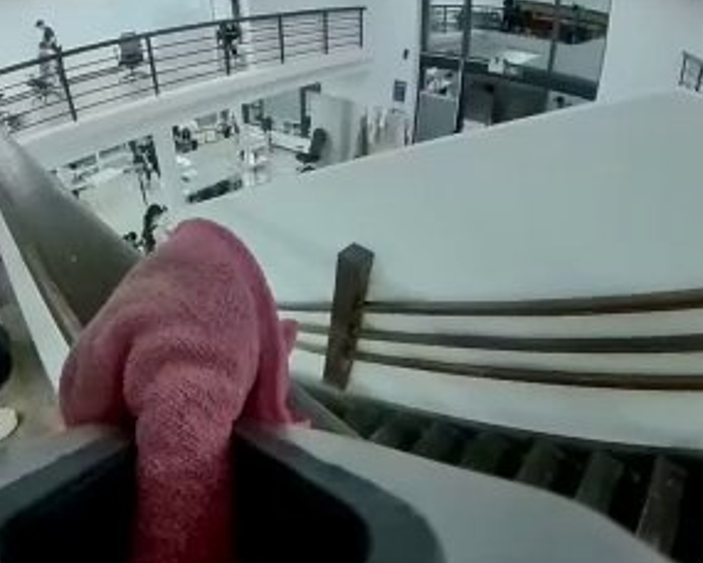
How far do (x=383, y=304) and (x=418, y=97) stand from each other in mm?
7121

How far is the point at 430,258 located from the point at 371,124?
7.264 meters

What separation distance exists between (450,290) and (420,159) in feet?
2.144

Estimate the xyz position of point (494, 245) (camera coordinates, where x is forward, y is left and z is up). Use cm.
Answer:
(175.9, -63.7, 14.6)

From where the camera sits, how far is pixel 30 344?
1240mm

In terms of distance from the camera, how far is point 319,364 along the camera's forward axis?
2934 mm

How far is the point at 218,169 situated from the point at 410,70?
4610mm

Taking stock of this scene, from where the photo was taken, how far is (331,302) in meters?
2.607

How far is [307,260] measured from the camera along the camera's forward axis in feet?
8.501

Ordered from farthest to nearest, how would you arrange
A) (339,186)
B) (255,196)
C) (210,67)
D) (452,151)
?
(210,67) → (255,196) → (339,186) → (452,151)

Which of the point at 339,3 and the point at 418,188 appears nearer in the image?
the point at 418,188

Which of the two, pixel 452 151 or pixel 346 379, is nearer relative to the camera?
pixel 452 151

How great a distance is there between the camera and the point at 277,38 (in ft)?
18.810

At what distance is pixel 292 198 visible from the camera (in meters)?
2.407

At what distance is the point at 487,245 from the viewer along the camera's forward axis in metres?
1.783

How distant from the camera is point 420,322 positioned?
7.184ft

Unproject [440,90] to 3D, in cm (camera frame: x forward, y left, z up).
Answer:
(768.4, -206.0, 384.8)

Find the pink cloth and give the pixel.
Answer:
(191, 314)
